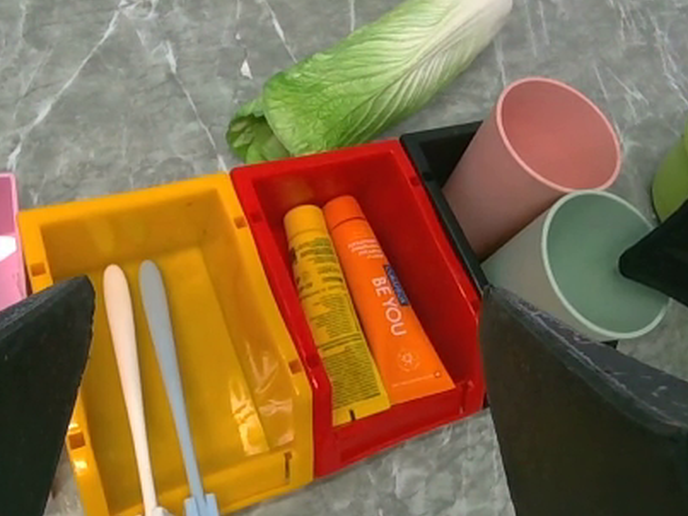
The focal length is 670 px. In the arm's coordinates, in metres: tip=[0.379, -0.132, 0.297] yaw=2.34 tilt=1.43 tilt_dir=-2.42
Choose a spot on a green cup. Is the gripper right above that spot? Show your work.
Green cup: at (591, 241)
Going straight down, the gripper lands at: (168, 484)
Gap right in the picture ≈ 0.237 m
Gap up in the picture ≈ 0.145 m
Picture right, in the arm's axes = (cos(yaw), sin(yaw)) = (cos(2.34), sin(2.34)) = (-0.696, 0.718)
Picture up, in the arm's axes = (-sin(yaw), cos(yaw)) = (-0.718, -0.696)
Move = gap right × picture right + gap up × picture up = 0.237 × (-0.696, 0.718) + 0.145 × (-0.718, -0.696) = (-0.269, 0.069) m
New position = tip + move = (0.379, -0.132) + (-0.269, 0.069) = (0.110, -0.063) m
Length of the move = √((-0.269)² + 0.069²) = 0.278 m
Lined up (within 0.02 m)? 0.278 ≥ 0.02, so no
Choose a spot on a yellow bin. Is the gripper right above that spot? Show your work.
Yellow bin: at (246, 385)
Going straight down, the gripper lands at: (168, 484)
Gap right in the picture ≈ 0.044 m
Gap up in the picture ≈ 0.066 m
Picture right, in the arm's axes = (cos(yaw), sin(yaw)) = (cos(2.34), sin(2.34)) = (-0.696, 0.718)
Picture up, in the arm's axes = (-sin(yaw), cos(yaw)) = (-0.718, -0.696)
Move = gap right × picture right + gap up × picture up = 0.044 × (-0.696, 0.718) + 0.066 × (-0.718, -0.696) = (-0.078, -0.014) m
New position = tip + move = (0.379, -0.132) + (-0.078, -0.014) = (0.301, -0.146) m
Length of the move = √((-0.078)² + (-0.014)²) = 0.079 m
Lined up (within 0.02 m)? 0.079 ≥ 0.02, so no
